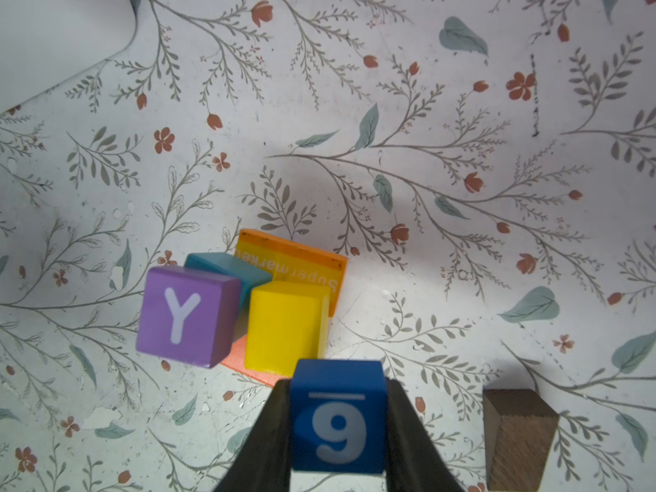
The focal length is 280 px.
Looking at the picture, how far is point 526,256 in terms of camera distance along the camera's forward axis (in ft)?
0.532

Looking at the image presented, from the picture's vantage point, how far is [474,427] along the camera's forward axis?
0.558ft

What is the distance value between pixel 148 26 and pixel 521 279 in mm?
297

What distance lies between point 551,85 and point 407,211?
110mm

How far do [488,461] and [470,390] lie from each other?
3.9cm

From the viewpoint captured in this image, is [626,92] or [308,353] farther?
[626,92]

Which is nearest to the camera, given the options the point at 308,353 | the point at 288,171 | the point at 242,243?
the point at 308,353

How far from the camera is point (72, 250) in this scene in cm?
21.0

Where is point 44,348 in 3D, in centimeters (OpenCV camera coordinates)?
(-21.2, 7.2, 21.7)

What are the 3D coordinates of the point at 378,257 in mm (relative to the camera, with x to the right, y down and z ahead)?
(33, 7, 176)

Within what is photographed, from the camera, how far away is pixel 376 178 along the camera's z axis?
174 mm

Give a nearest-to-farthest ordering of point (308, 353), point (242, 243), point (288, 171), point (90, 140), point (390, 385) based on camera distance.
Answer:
point (390, 385)
point (308, 353)
point (242, 243)
point (288, 171)
point (90, 140)

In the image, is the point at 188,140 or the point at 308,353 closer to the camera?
the point at 308,353

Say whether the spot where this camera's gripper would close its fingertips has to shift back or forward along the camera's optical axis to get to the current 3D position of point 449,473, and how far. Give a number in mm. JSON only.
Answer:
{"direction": "back", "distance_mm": 37}

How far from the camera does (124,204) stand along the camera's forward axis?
203 mm

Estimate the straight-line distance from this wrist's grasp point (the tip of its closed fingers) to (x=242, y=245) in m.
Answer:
0.083

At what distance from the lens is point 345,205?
0.585 ft

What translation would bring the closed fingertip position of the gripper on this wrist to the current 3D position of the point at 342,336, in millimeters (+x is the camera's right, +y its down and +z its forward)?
(7, 7, 86)

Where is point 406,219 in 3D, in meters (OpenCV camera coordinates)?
(0.050, -0.016, 0.173)

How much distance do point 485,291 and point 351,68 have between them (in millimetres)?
158

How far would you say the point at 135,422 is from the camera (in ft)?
0.679

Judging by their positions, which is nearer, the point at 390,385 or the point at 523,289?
the point at 390,385

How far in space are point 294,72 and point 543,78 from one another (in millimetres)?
153

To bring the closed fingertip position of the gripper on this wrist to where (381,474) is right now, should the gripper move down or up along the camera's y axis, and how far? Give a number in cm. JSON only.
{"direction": "down", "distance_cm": 1.8}

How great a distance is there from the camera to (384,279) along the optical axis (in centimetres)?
17.6

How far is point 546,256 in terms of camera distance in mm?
160

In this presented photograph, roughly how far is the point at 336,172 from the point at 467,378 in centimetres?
14.7
